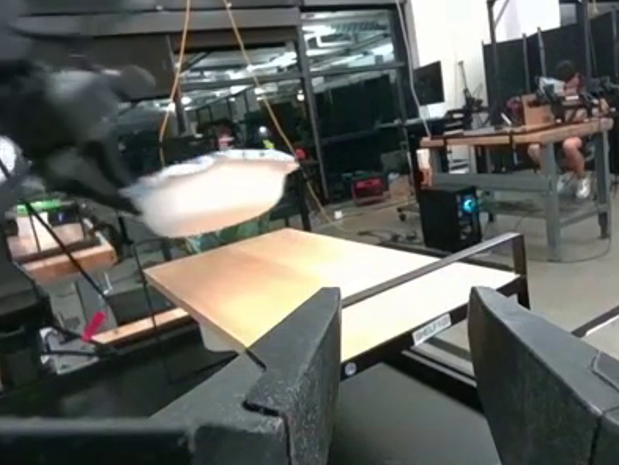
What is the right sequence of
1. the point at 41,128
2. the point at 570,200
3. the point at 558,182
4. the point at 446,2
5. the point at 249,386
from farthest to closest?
the point at 446,2 > the point at 570,200 > the point at 558,182 > the point at 41,128 > the point at 249,386

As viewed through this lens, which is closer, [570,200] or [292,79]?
[570,200]

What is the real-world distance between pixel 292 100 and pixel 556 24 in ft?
7.868

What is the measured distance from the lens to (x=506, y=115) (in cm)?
339.9

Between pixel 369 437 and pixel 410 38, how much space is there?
15.890ft

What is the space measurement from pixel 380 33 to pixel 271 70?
1101 millimetres

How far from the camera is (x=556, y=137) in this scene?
2793 mm

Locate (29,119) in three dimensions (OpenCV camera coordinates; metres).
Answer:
(-0.211, -0.086, 0.414)

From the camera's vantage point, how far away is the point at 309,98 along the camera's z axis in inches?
192.21

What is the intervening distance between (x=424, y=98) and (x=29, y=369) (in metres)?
4.187

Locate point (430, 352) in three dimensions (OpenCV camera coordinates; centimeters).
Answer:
(13.8, 13.6, 57.3)

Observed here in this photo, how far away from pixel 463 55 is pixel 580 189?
1.837 meters

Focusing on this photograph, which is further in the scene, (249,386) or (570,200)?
(570,200)

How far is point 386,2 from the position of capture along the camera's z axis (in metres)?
4.825

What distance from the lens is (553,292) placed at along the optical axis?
258.4 centimetres

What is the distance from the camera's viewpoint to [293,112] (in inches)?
192.16

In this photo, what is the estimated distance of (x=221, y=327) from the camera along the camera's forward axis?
0.381 m

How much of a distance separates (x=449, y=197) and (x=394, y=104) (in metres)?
1.805

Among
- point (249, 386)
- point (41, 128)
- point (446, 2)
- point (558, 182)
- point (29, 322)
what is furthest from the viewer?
point (446, 2)

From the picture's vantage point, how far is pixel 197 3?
4.608 meters

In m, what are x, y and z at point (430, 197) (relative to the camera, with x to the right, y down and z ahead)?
(0.880, -0.251, 3.645)

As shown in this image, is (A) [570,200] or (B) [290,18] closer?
(A) [570,200]

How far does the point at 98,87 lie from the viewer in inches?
16.90
